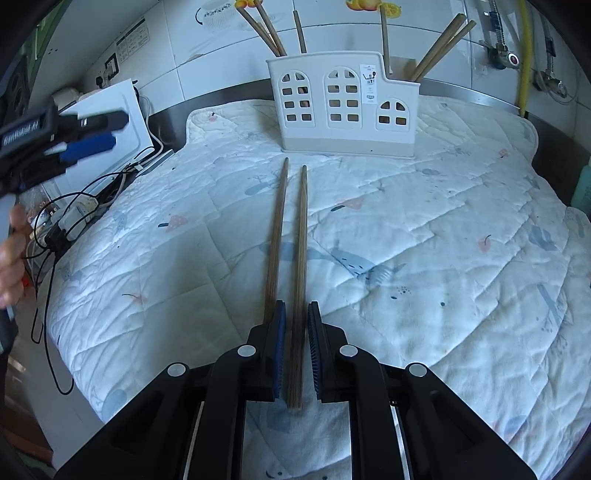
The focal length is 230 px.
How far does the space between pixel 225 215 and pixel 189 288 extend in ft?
0.280

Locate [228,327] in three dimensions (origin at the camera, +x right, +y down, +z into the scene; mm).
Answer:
(-40, 46, 128)

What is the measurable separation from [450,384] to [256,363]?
3.84 inches

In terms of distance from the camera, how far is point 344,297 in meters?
0.133

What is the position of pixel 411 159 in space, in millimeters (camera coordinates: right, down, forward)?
(155, -121, 256)

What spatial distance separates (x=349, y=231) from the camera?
17.1 cm

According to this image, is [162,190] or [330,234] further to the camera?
[162,190]

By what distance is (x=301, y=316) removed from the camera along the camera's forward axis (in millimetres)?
125

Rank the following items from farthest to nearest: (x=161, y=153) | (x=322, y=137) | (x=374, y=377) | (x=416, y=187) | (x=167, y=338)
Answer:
(x=161, y=153) → (x=322, y=137) → (x=416, y=187) → (x=167, y=338) → (x=374, y=377)

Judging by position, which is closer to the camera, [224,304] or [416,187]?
[224,304]

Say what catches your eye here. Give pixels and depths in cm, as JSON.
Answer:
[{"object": "small printed sticker", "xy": [369, 83], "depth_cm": 20.3}, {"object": "quilted cloth", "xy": [424, 229], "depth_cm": 16.1}, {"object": "white utensil holder", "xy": [343, 103], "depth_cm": 23.2}]

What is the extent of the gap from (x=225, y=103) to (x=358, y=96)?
339 mm

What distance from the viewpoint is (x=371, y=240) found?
0.526 ft

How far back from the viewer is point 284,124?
282mm

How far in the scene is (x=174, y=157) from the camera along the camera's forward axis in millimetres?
410

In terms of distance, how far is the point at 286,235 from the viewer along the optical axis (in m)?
0.177

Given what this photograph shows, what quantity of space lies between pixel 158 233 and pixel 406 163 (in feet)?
0.993

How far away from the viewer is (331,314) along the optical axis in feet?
0.413
